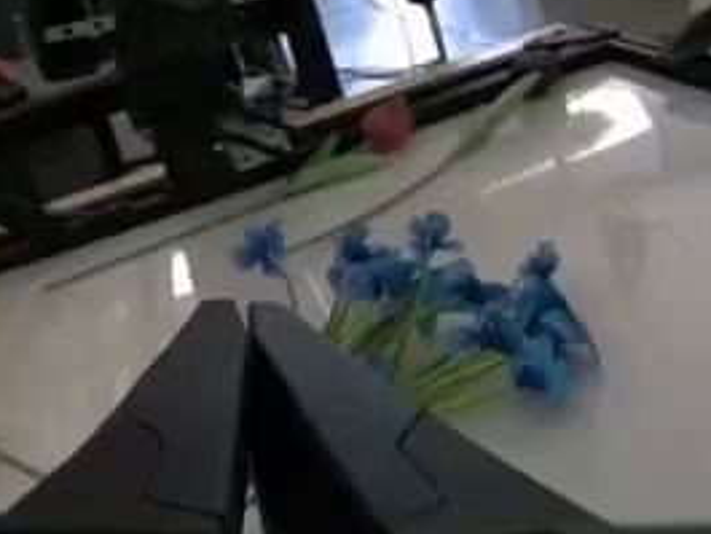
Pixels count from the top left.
Out of the spot at pixel (148, 103) and the spot at pixel (114, 130), which one is the farther away? Tell me briefly.
The spot at pixel (114, 130), by depth.
Report the depth difference of the spot at pixel (215, 76) with respect to the spot at pixel (626, 218). I need it in meters. Tell me briefly.
by 0.187 m
Report the point-to-point distance between the spot at pixel (148, 103) and the spot at pixel (114, 130). I need it in meters. Tell me briefly.
It comes to 0.534 m.
When you look at this photo, can you tell me which of the two, the spot at pixel (307, 444) or the spot at pixel (653, 390), is positioned farther away from the camera that took it? Tell me briefly.
It's the spot at pixel (653, 390).
